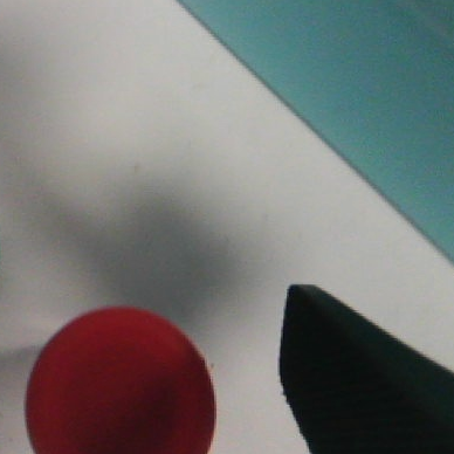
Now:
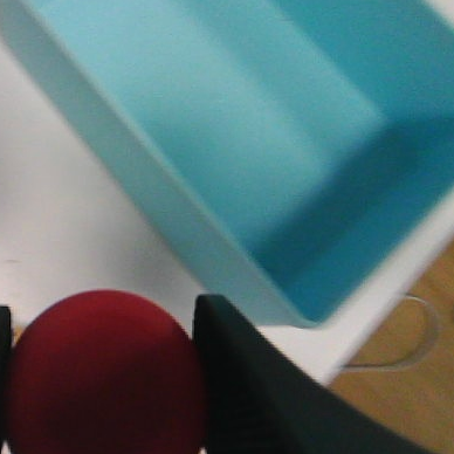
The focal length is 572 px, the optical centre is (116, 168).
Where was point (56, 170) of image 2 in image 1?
[245, 179]
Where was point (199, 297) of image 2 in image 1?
on the gripper
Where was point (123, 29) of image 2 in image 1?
out of view
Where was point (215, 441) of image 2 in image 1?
on the gripper
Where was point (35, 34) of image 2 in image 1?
out of view
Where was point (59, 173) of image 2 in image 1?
[250, 186]
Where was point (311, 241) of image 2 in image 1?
out of view
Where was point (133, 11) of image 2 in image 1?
out of view
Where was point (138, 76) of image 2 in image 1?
out of view
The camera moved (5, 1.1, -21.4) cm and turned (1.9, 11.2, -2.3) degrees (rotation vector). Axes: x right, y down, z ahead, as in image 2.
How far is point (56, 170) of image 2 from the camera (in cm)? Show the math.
In image 1: (245, 179)
Lens distortion: small
With the camera's turn undone = (245, 179) rotated by (-1.9, -11.2, 2.3) degrees = (130, 200)
Parallax in x = 130 - 56 = 74 px
Pixels from centre = 130 - 116 = 14 px
Depth = (focal length * move right - pixels from centre * move ahead) / parallax = (572 * 5 - 14 * (-21.4)) / 74 = (2860 - (-299.6)) / 74 = 3159.6 / 74 = 42.7 cm
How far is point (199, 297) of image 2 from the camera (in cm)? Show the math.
In image 1: it moves with the camera, so can't triangulate
Estimated depth: about 11.0 cm
